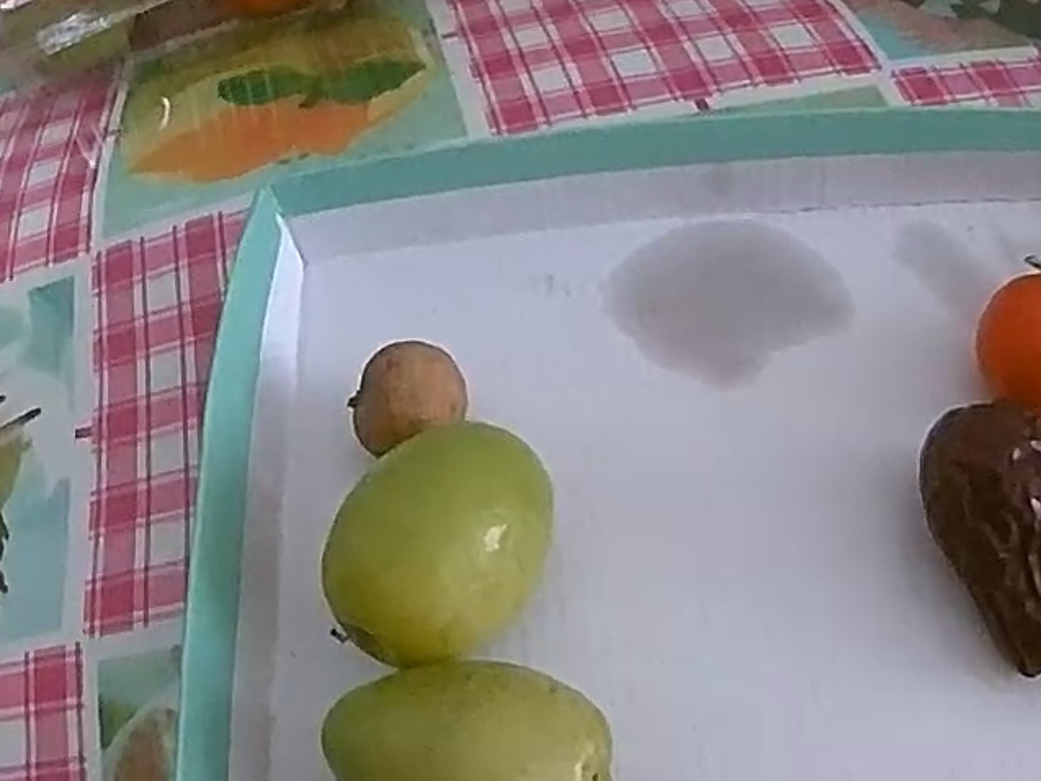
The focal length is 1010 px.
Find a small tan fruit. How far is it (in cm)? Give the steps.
Pixel: (412, 391)
Opposite edges: (351, 413), (458, 368)
Size in pixels = sqrt((458 - 351)^2 + (413 - 368)^2) = 116 px
Actual size ≈ 2.5 cm
Depth = focal length * actual size / size in pixels = 1010 * 2.5 / 116 = 21.8 cm
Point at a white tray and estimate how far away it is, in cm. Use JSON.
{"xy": [767, 626], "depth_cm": 19.8}
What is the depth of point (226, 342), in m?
0.229
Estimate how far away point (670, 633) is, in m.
0.202
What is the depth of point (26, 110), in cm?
35.6
